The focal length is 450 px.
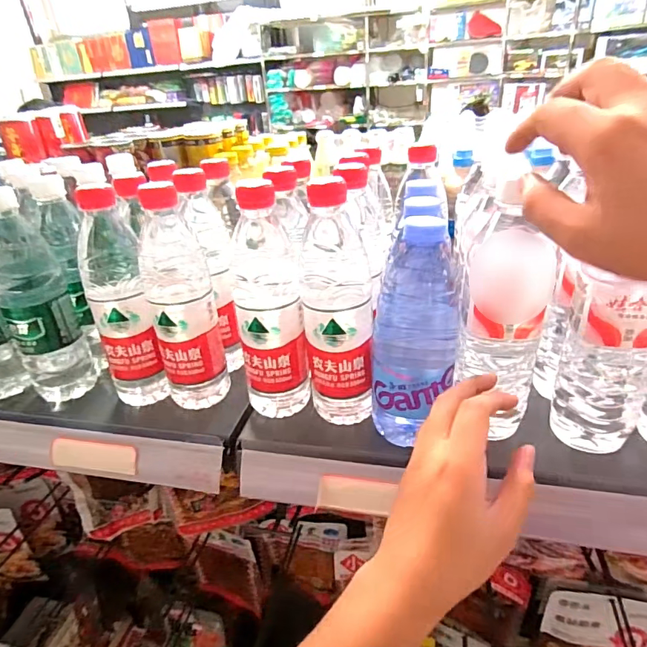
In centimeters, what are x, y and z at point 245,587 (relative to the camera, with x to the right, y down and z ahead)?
(-15.4, 52.5, 89.3)

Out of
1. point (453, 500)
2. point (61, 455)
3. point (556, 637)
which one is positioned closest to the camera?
point (453, 500)

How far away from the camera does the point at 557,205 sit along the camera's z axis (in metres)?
0.22

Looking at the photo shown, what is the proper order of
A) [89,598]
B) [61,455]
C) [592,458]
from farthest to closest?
[89,598], [61,455], [592,458]

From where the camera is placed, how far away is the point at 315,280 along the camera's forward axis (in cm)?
37.7

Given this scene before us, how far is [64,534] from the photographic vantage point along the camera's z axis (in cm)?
108.0

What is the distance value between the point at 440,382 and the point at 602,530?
0.23 m

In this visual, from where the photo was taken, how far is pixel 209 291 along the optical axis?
1.432 feet

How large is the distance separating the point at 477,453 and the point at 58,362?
45.9cm

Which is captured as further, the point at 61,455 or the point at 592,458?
the point at 61,455

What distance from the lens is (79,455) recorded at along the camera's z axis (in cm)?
44.5

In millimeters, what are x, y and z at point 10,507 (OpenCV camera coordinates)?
(-704, 414, 1009)

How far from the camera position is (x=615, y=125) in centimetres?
19.4

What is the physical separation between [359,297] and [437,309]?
0.06 meters

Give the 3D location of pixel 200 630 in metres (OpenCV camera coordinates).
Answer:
(-0.276, 0.689, 1.008)

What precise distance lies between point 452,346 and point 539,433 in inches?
5.09

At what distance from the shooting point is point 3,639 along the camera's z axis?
3.959ft

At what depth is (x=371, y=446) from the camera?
440 millimetres

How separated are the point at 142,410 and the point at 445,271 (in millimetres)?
344

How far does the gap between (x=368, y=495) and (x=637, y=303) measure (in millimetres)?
255

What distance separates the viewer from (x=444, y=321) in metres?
0.36

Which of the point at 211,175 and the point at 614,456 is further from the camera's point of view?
the point at 211,175

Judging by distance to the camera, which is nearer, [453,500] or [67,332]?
[453,500]
